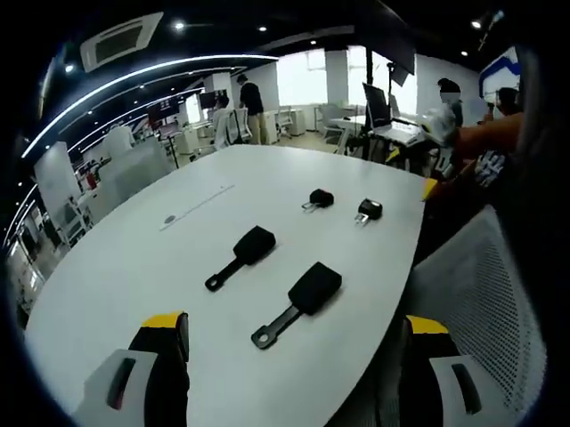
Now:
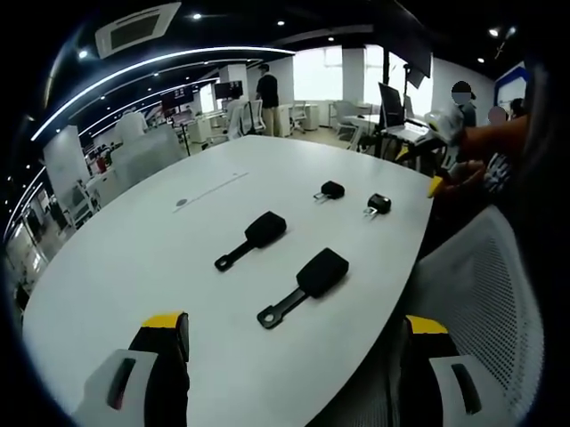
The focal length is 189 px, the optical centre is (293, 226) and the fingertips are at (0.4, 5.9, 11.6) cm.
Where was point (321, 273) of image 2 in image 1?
[314, 289]
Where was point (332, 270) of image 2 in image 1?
[325, 286]
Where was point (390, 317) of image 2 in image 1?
[388, 329]
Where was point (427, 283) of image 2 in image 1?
[425, 287]
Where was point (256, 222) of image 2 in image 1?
[245, 238]
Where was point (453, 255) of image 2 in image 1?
[450, 260]
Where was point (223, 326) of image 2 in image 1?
[218, 346]
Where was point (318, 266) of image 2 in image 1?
[310, 282]
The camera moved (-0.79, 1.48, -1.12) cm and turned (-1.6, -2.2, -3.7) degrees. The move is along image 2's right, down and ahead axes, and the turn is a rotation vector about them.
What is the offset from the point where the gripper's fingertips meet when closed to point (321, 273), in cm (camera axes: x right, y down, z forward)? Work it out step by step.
In image 1: (314, 289)
Lens distortion: too large to triangulate
Depth ≈ 26.5 cm
Right of the camera ≈ 4.1 cm
Down from the camera ≈ 6.9 cm
Offset = (right, down, depth) − fingertips = (4.1, 6.9, 26.5) − (0.4, 5.9, 11.6) = (3.7, 1.0, 14.9) cm
Between the fingers? no
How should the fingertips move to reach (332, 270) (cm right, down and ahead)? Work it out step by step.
In image 1: (325, 286)
Lens distortion: small
Corrected for the turn = (325, 286) rotated by (1.6, 2.2, 3.7) degrees = (328, 283)
Shift in y = 283 − 270 = 13 px
Pixels from centre = 283 − 226 = 57 px
Depth = (focal length × move down − pixels from centre × move ahead) / shift = (189 × 1.48 − 57 × (-1.12)) / 13 = (279.72 − (-63.84)) / 13 = 343.56 / 13 = 26.4 cm
Right of the camera ≈ 5.7 cm
Down from the camera ≈ 6.5 cm
Offset = (right, down, depth) − fingertips = (5.7, 6.5, 26.4) − (0.4, 5.9, 11.6) = (5.3, 0.6, 14.8) cm
Between the fingers? no
